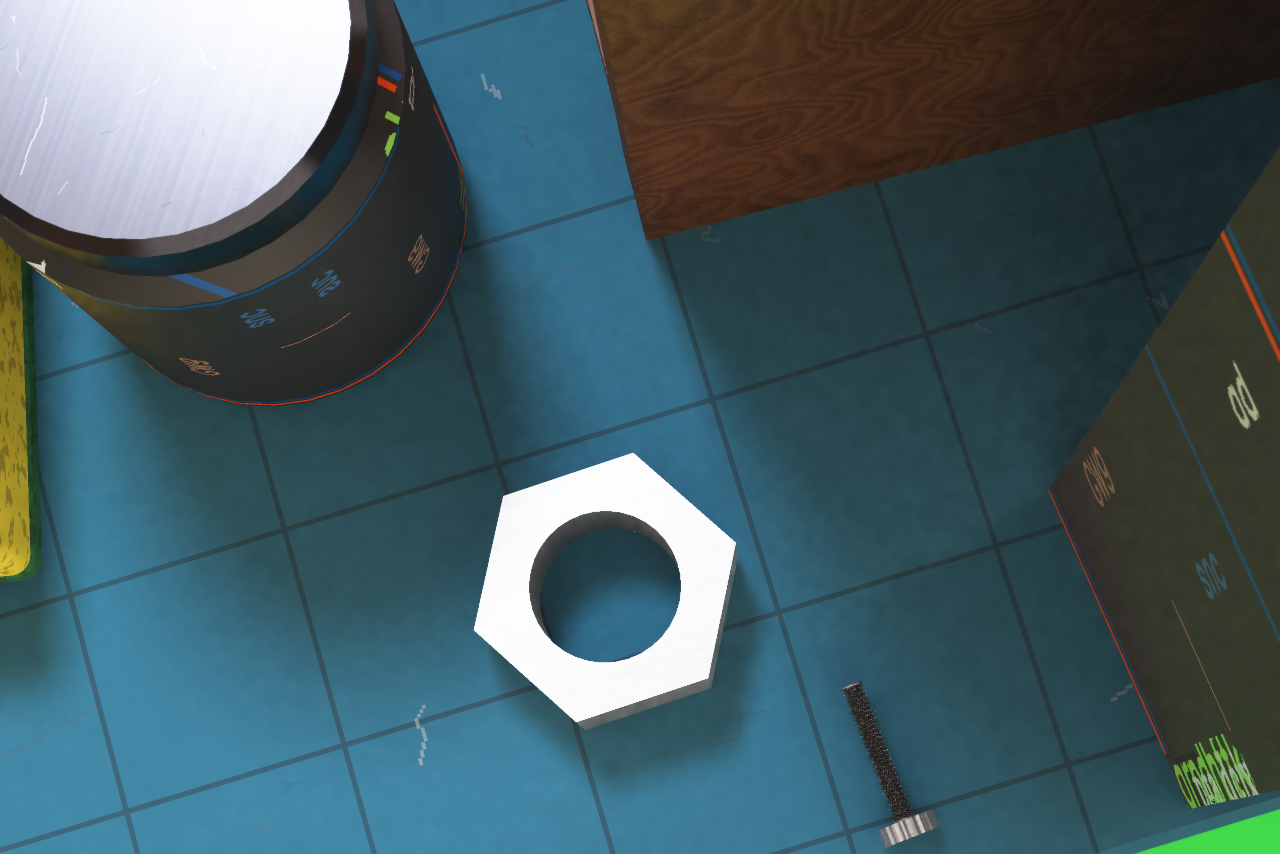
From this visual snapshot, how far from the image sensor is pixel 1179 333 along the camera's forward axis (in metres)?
0.30

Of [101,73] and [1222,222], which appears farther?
[1222,222]

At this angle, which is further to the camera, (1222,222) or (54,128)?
(1222,222)

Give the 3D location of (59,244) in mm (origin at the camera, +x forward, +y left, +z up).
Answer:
(352, 78, 25)

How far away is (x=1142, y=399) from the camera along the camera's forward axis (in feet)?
1.11

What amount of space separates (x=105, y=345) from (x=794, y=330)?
119 millimetres

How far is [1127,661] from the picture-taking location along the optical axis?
430mm

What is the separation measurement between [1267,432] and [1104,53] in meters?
0.14

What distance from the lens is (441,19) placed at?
0.46 m

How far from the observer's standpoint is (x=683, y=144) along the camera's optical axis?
401 millimetres

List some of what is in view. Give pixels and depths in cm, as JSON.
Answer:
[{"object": "nut", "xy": [577, 514], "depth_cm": 42.3}]

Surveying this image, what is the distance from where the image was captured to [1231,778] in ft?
1.25

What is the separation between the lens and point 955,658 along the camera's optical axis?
436 millimetres

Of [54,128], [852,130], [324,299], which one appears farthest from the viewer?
[852,130]

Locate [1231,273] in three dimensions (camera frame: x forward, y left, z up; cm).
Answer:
(27.1, -6.1, 1.6)

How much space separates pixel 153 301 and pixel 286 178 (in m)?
0.03

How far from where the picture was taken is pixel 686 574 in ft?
1.38

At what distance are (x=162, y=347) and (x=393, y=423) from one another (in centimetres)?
5.7
